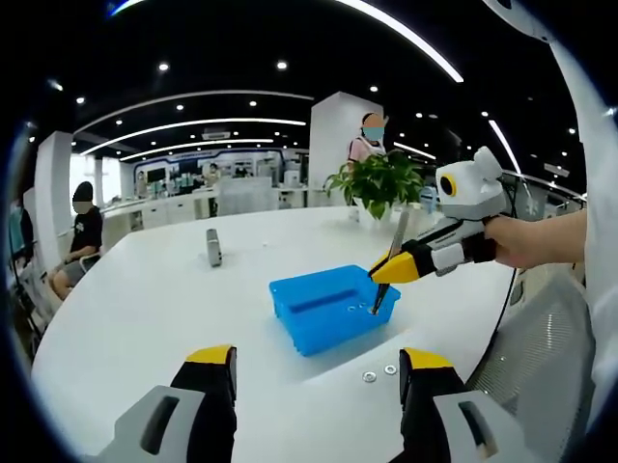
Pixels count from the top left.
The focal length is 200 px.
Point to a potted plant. 377,184
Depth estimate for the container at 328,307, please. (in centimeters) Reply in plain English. Maybe 33.1 centimeters.
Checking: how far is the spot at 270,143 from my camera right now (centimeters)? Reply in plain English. 455.3 centimeters.
